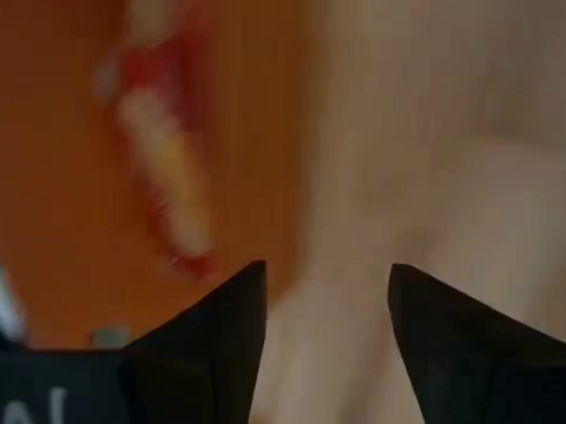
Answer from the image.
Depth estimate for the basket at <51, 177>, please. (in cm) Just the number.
25.7
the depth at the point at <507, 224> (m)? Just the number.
0.170
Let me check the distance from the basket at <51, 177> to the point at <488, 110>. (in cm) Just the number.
26.1
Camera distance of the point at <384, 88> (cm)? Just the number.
18.6
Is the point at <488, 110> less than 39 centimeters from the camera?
Yes
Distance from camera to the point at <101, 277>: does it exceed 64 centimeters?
No
